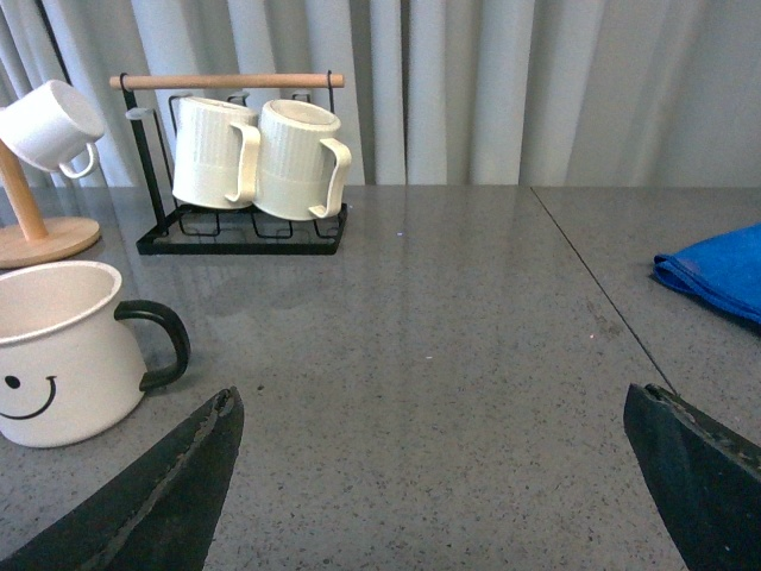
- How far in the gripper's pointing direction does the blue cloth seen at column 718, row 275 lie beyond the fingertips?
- approx. 30.4 cm
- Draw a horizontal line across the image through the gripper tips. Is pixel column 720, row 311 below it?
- no
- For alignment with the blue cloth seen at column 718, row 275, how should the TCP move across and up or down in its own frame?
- right 29.9 cm, down 13.2 cm
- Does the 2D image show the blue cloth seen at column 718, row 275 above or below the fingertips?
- above
